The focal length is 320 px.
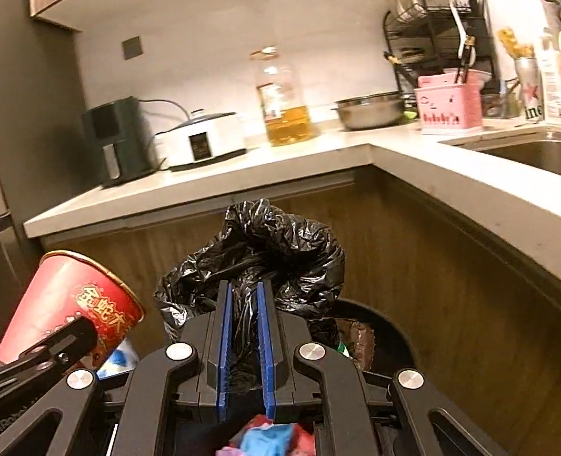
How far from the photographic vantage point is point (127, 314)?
0.174 meters

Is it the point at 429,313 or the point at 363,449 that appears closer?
the point at 363,449

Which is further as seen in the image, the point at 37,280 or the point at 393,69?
the point at 393,69

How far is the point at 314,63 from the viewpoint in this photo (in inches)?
45.21

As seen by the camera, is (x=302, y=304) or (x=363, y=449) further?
(x=302, y=304)

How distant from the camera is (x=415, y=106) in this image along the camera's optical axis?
1.059 meters

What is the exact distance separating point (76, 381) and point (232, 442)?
34.9 cm

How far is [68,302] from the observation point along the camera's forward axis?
147mm

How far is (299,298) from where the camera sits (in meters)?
0.145

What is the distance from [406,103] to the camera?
103.0 centimetres

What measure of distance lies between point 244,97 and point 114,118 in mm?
505

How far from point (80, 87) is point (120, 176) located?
0.549 metres

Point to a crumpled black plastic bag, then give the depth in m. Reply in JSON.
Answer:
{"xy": [264, 256], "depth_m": 0.148}

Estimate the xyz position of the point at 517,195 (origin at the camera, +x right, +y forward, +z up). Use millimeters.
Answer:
(207, 222, 24)

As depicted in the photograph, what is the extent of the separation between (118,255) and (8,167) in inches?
17.76

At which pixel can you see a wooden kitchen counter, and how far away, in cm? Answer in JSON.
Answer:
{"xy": [485, 192], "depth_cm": 27.3}

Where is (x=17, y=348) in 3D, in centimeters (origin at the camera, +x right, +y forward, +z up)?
(-13.6, 11.8, -6.8)

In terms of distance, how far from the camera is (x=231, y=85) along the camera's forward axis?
116.3 cm

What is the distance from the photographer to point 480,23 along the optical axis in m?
0.718
